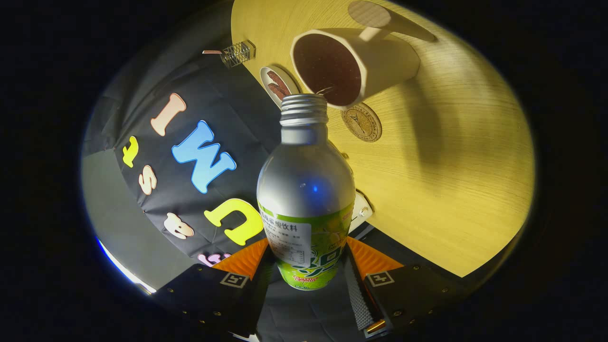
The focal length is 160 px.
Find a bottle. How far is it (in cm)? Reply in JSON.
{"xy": [305, 179], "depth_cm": 7.7}
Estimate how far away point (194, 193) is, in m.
0.684
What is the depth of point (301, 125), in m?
0.080
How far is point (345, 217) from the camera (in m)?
0.091
